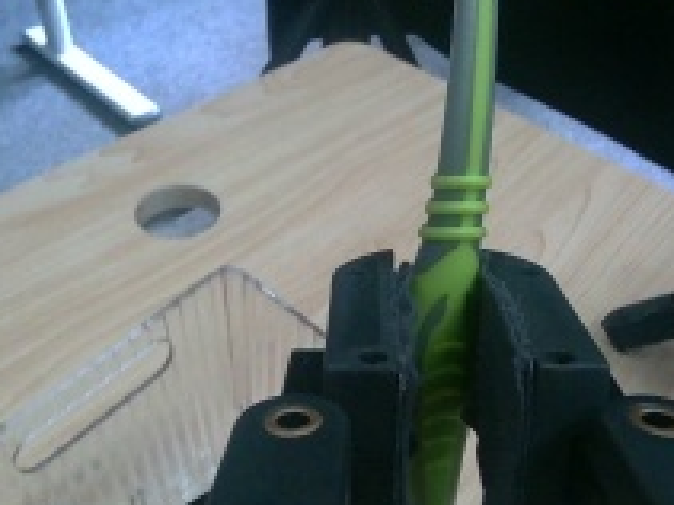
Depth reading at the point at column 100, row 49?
Approximately 67.1 inches.
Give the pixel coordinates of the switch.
I don't see the switch anywhere in the frame.
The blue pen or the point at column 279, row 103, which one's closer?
I'd need a view that shows the blue pen, and this one doesn't.
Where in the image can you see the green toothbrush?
column 455, row 148
